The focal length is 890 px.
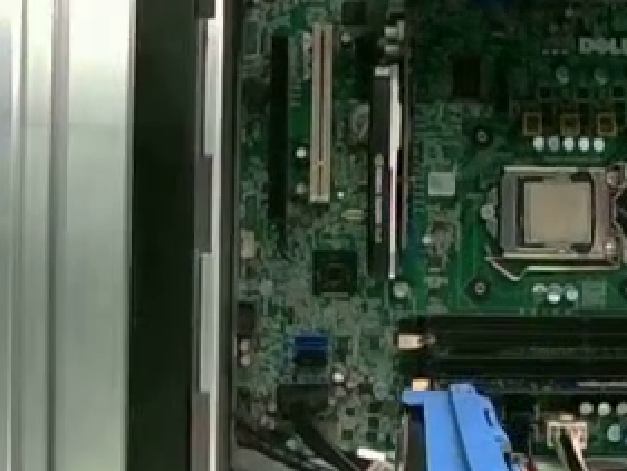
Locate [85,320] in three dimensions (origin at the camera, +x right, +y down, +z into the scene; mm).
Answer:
(-115, 43, 465)

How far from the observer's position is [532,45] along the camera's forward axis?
16.88 inches

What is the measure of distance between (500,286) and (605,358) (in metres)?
0.06

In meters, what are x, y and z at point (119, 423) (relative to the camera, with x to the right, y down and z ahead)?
(-0.098, 0.096, 0.462)

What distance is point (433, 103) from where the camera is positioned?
0.43 meters

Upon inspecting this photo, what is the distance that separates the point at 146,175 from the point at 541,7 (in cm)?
23.8

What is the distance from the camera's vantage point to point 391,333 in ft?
1.41

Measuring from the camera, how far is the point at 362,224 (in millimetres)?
433

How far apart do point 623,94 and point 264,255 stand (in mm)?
194

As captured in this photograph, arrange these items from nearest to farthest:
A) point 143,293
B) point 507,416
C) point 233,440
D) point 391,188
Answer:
point 143,293
point 391,188
point 507,416
point 233,440

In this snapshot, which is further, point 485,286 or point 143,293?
point 485,286

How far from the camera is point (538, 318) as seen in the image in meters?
0.42

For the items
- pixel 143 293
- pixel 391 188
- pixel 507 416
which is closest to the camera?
pixel 143 293

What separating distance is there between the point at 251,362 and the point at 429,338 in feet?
0.29

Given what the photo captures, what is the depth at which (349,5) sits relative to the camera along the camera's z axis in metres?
0.44

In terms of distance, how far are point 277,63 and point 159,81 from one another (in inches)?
6.05

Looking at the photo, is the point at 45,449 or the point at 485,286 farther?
the point at 45,449

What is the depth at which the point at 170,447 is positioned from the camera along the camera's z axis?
283 millimetres

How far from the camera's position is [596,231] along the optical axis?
1.375 ft

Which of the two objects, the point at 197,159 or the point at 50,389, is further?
the point at 50,389

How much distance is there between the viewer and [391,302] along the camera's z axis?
0.43 meters

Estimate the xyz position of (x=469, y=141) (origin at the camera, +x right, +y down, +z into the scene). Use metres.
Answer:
(0.077, -0.046, 0.430)

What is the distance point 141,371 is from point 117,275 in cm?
18.6
